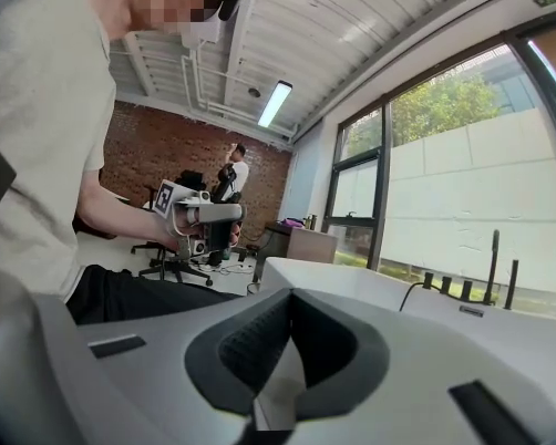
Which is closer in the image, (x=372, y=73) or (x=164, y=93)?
(x=372, y=73)

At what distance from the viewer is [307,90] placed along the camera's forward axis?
215.5 centimetres

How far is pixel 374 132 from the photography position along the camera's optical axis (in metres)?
1.757

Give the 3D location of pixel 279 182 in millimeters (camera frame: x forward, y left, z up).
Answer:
(3649, -32, 904)

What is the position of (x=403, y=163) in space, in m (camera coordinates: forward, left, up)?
(1.355, -1.267, 0.582)

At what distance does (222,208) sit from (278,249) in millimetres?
1195

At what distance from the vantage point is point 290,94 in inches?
91.98

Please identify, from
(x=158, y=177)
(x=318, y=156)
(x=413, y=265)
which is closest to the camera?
(x=413, y=265)

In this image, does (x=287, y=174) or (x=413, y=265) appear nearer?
(x=413, y=265)

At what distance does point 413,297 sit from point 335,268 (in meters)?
0.471

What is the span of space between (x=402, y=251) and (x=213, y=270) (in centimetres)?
210.0

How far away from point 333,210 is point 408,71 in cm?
202.8

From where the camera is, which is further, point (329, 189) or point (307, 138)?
point (307, 138)

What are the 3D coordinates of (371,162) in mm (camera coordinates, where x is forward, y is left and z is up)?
(1762, -1135, 724)

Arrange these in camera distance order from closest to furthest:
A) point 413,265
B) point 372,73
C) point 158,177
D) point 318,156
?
point 413,265 < point 372,73 < point 318,156 < point 158,177

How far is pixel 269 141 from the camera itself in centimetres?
345.8

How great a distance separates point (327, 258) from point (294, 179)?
2.129 m

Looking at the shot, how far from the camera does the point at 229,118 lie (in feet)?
10.268

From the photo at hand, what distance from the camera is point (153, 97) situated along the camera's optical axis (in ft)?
8.559

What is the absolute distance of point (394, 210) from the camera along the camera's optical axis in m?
1.401

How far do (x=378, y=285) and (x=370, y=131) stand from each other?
1.972 m

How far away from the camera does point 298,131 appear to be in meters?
3.193

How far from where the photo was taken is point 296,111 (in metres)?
2.743
